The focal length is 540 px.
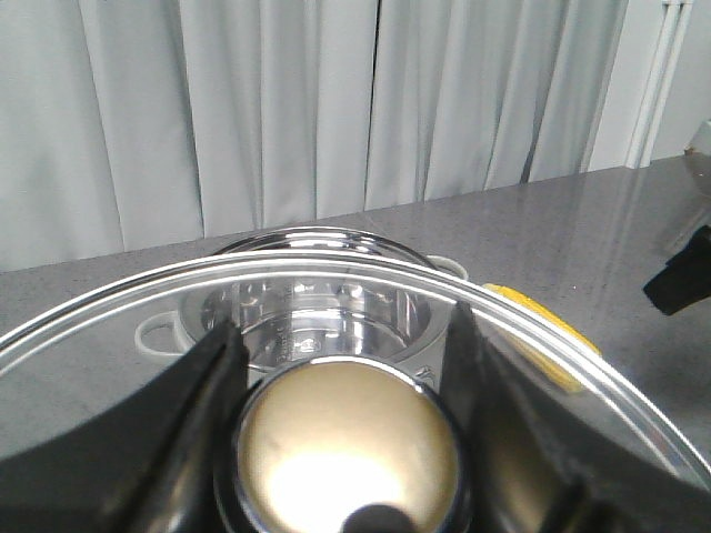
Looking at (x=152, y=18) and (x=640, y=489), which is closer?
(x=640, y=489)

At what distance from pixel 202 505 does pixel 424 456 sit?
0.037 metres

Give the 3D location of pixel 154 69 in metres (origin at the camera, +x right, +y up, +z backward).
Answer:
(-0.260, 0.222, -0.707)

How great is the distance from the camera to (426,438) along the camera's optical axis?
3.76 inches

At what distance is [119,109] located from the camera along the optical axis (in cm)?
70.5

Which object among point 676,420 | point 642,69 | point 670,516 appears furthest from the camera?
point 642,69

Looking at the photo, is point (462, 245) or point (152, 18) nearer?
point (152, 18)

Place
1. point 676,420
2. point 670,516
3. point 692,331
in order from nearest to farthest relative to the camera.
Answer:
point 670,516 → point 676,420 → point 692,331

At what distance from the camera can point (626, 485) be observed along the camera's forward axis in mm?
68

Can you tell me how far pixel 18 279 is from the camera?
72.1cm

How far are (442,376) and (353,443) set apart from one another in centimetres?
3.6

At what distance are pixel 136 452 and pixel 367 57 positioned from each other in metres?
0.826

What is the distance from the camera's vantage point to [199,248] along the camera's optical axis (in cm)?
81.8

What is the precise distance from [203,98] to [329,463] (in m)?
0.722

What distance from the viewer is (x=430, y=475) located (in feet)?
0.296

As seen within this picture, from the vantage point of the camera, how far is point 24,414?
0.508 meters

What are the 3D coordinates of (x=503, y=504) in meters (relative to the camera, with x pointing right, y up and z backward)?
(0.023, -0.041, -0.085)

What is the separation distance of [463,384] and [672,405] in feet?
1.801

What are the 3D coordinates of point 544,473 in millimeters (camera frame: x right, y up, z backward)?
(26, -32, -76)

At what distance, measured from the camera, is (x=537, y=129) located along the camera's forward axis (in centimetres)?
106.7

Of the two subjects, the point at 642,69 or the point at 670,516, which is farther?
the point at 642,69

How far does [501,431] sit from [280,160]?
78.9 centimetres

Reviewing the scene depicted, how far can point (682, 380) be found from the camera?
1.928 ft
